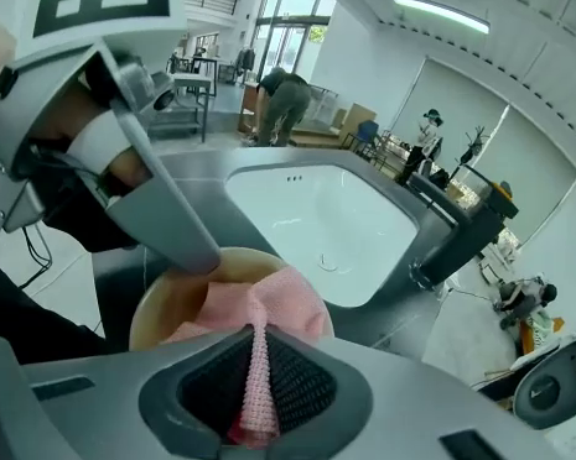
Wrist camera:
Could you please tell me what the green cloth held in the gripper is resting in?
The cloth is pink, not green; it rests in a round bowl.
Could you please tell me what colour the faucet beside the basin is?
Mostly black.
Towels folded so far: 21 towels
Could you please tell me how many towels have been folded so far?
21 towels.
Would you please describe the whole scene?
A gripper holds a textured piece of fabric over a round, tan bowl, next to a white sink set in a dark countertop. Another gripper-like device with a black-and-white marker reaches in from the left. Several people are in the bright, spacious room behind, which has large windows and assorted furniture.
Checking: how far is the cloth located at x=275, y=292 from my camera right now (mm)? Digits only.
124
